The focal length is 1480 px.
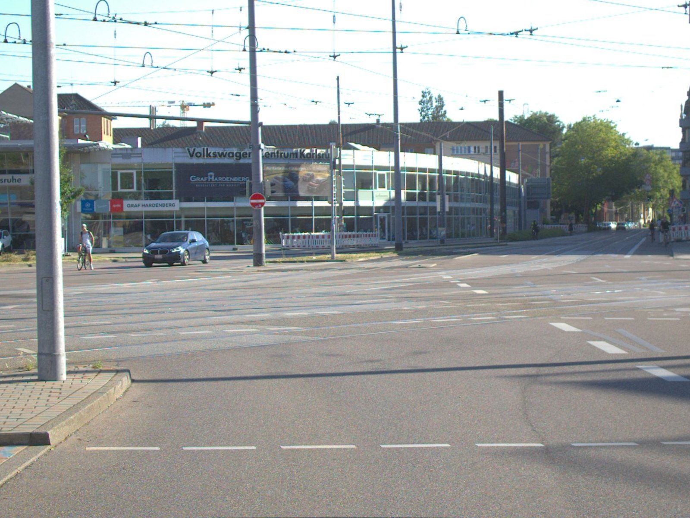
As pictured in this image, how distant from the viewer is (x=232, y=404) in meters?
13.1

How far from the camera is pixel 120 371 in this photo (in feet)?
48.1

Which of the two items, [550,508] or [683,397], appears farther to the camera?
[683,397]

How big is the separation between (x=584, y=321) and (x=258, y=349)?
666 cm

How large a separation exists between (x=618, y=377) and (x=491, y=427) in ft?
14.2

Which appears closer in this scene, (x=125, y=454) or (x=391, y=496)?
(x=391, y=496)

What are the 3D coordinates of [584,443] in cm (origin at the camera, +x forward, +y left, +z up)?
(1103, -179, -137)

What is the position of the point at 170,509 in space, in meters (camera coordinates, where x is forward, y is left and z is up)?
(8.20, 0.97, -1.38)

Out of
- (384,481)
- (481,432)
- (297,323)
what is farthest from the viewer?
(297,323)

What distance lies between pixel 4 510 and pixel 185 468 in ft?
5.52

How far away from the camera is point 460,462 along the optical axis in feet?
32.7

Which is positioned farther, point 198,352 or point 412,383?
point 198,352

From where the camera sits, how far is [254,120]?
55.1 metres

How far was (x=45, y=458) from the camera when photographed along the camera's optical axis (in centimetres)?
978

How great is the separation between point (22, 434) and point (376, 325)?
40.6ft

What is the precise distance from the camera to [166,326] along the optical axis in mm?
22888

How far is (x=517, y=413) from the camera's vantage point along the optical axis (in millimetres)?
12733

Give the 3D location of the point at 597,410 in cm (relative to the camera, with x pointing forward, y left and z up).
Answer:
(1311, -223, -133)

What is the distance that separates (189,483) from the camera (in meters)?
9.01

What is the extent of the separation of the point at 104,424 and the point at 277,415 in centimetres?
157

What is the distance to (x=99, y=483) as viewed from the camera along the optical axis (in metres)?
9.13

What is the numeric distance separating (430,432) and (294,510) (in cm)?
344

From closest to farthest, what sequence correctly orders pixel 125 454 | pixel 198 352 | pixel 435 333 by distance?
pixel 125 454, pixel 198 352, pixel 435 333
